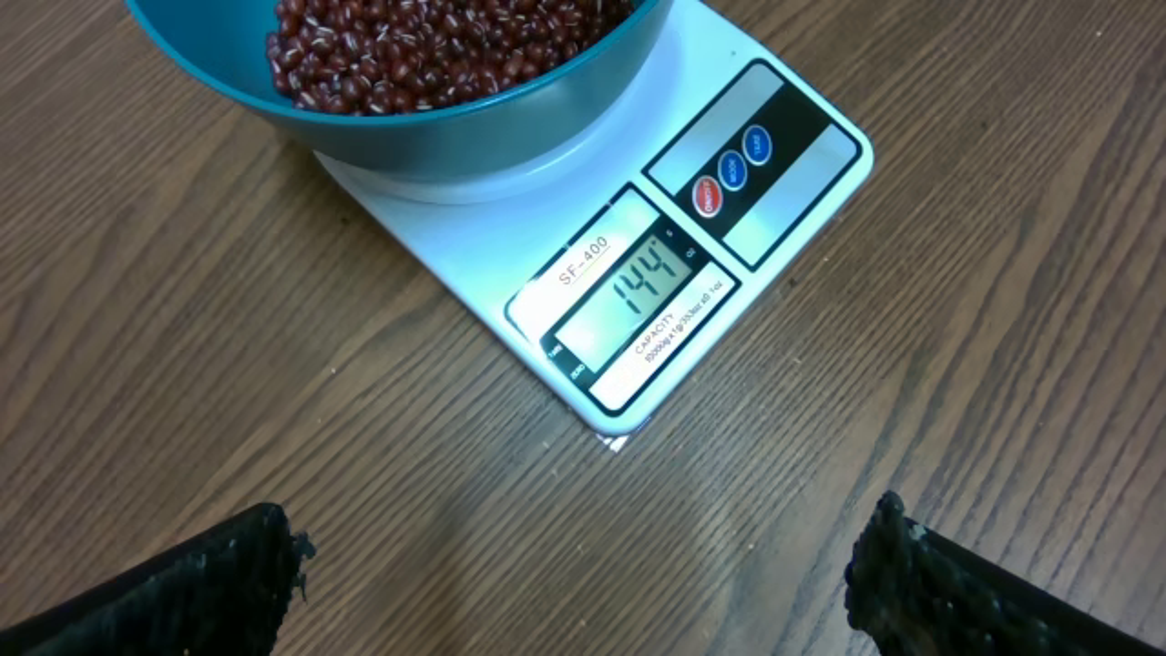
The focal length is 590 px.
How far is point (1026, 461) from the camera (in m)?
0.21
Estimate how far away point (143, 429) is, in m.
0.23
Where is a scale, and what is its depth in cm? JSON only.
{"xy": [609, 248], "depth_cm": 21.4}
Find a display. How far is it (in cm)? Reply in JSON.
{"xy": [629, 294], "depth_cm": 21.2}
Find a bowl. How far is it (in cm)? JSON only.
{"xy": [467, 139], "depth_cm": 15.4}
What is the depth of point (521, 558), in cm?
20.8
